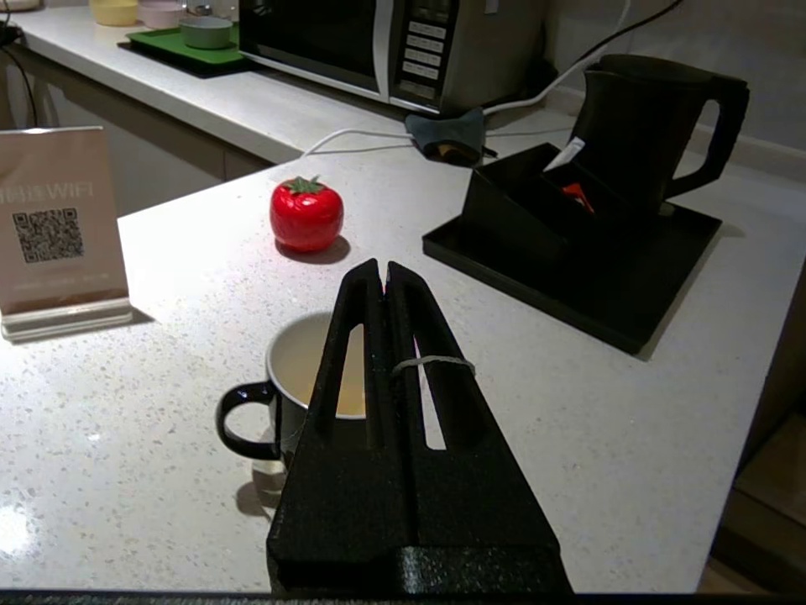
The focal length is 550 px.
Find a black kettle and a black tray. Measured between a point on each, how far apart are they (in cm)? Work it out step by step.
Black kettle: pixel (650, 93), depth ≈ 58.4 cm
Black tray: pixel (609, 292), depth ≈ 55.4 cm
Gap across the image ≈ 22.3 cm
Depth gap = 58.4 - 55.4 = 3.0 cm
Distance = sqrt(gap across the image^2 + depth gap^2) = sqrt(22.3^2 + 3.0^2) = 22.5 cm
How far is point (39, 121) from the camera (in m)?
1.422
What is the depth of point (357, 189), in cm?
72.2
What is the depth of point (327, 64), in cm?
97.6
